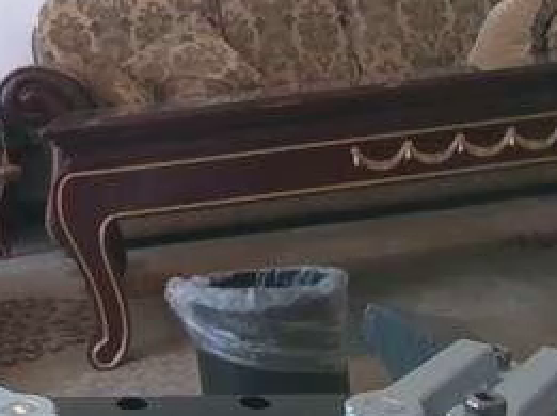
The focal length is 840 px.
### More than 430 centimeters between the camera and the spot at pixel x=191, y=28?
no

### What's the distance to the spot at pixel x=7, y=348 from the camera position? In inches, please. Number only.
74.4

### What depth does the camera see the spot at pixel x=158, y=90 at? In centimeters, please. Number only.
308.7

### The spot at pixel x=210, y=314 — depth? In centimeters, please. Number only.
118.5

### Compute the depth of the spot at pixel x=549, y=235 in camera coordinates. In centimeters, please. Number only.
254.7

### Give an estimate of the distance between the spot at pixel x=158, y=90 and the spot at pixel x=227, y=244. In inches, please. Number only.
26.0

